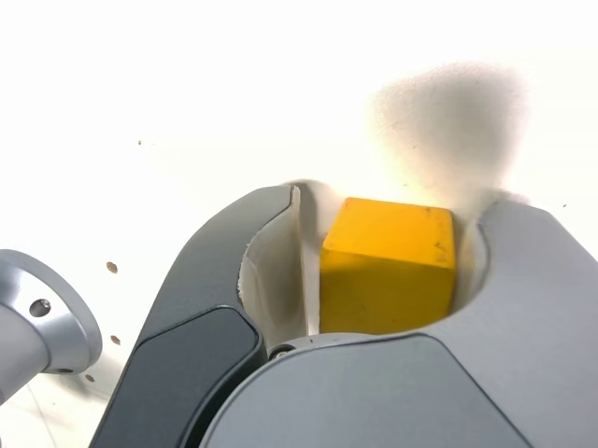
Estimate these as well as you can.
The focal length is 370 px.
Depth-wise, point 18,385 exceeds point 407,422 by 17.9 centimetres.
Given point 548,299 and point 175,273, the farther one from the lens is point 175,273.
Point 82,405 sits 31.8 centimetres from the camera.
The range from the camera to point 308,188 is 15.2 centimetres.
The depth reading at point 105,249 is 21.2 centimetres.
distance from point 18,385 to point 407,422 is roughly 27.3 centimetres
